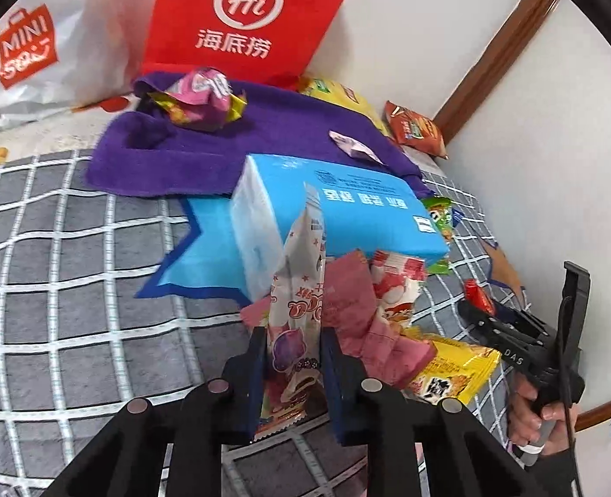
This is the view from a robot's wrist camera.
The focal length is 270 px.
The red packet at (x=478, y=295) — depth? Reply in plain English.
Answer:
I'd estimate 25.3 cm.
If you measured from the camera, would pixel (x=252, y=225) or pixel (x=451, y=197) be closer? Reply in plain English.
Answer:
That would be pixel (x=252, y=225).
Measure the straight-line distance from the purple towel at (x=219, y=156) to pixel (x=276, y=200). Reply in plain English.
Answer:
About 7.1 cm, straight-line.
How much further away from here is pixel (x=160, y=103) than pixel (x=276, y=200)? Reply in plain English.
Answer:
By about 7.8 cm.
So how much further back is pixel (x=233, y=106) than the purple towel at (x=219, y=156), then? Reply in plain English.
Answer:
Around 5.0 cm, I think.
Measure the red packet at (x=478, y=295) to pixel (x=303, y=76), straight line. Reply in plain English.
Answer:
It's about 42.3 cm.
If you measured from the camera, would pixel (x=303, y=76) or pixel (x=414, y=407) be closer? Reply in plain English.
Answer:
Pixel (x=414, y=407) is the nearer one.
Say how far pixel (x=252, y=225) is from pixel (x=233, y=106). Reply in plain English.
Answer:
About 14.8 cm apart.
